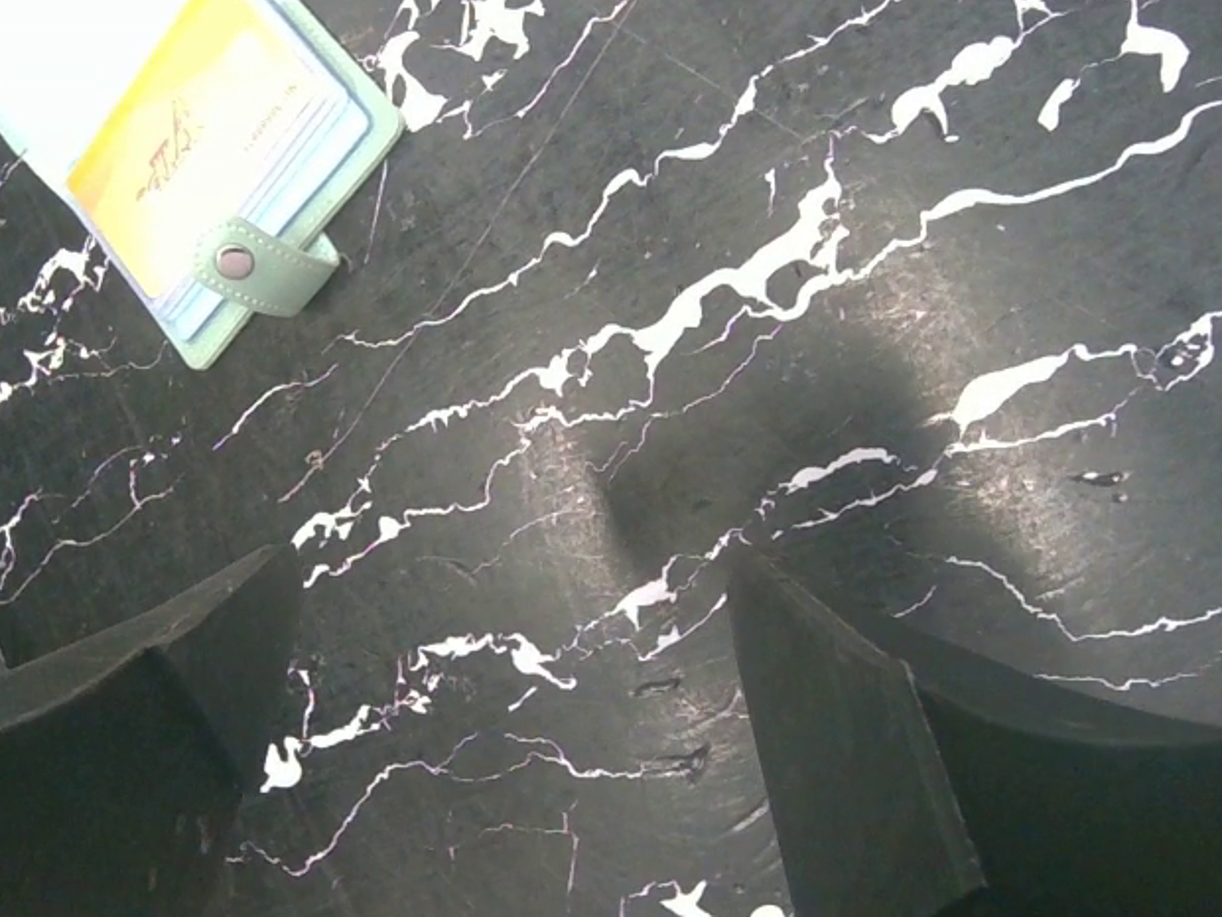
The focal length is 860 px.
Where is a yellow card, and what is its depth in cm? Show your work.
Location: (176, 158)
Endpoints: (112, 252), (271, 26)
Apparent span = √((271 - 112)² + (252 - 26)²) = 276 px
True span ≈ 8.6 cm
Distance from the camera = focal length · true span / apparent span = 860 · 8.6 / 276 = 26.8 cm
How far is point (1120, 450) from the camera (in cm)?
19.0
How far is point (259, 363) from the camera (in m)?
0.268
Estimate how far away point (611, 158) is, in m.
0.225
